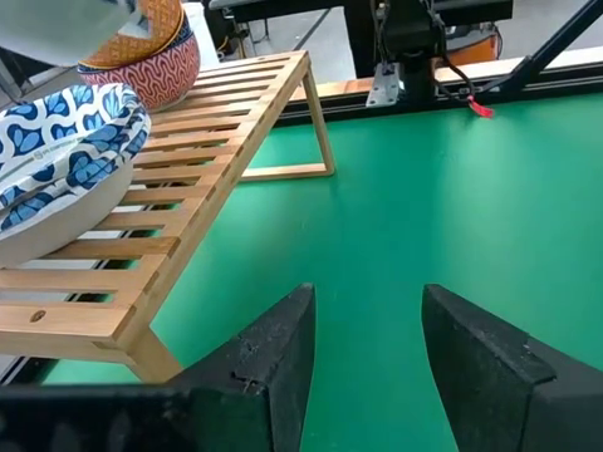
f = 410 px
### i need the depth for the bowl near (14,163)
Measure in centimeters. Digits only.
29.6

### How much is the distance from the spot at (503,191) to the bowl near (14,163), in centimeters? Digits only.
47.2

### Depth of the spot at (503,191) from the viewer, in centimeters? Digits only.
46.8

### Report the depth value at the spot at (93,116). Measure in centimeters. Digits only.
30.6

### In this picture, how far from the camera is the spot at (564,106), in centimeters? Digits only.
57.7

